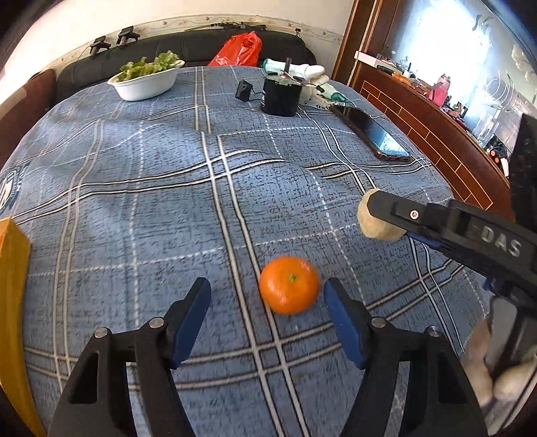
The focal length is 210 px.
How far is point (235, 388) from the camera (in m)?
0.091
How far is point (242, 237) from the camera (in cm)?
14.9
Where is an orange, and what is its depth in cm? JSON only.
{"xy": [289, 284], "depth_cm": 10.6}
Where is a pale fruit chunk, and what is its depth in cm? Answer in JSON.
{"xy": [369, 226], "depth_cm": 13.5}
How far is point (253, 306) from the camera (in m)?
0.123
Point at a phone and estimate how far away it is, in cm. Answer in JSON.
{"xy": [369, 131], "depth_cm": 27.3}
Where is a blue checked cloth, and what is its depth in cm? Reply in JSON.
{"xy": [151, 202], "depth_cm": 15.1}
